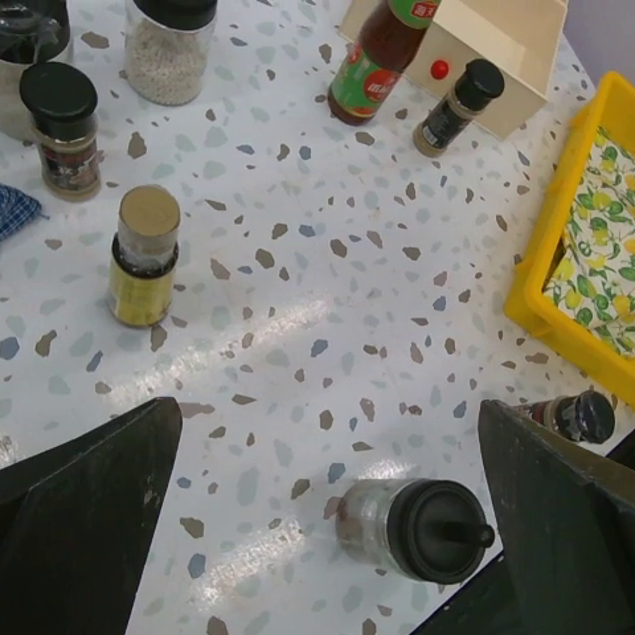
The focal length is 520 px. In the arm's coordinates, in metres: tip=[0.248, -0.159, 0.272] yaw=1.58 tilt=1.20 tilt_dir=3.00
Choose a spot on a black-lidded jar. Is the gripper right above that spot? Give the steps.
Black-lidded jar: at (478, 85)
Spot straight below the gripper: (205, 460)
Gap right in the picture ≈ 0.192 m
Gap up in the picture ≈ 0.323 m
Picture right, in the arm's axes = (cos(yaw), sin(yaw)) = (cos(1.58), sin(1.58)) = (-0.009, 1.000)
Picture up, in the arm's axes = (-sin(yaw), cos(yaw)) = (-1.000, -0.009)
Move = gap right × picture right + gap up × picture up = 0.192 × (-0.009, 1.000) + 0.323 × (-1.000, -0.009) = (-0.325, 0.189) m
Goal = tip + move = (0.248, -0.159) + (-0.325, 0.189) = (-0.077, 0.030) m
Distance to move = √((-0.325)² + 0.189²) = 0.376 m
Lined up (within 0.02 m)? 0.376 ≥ 0.02, so no
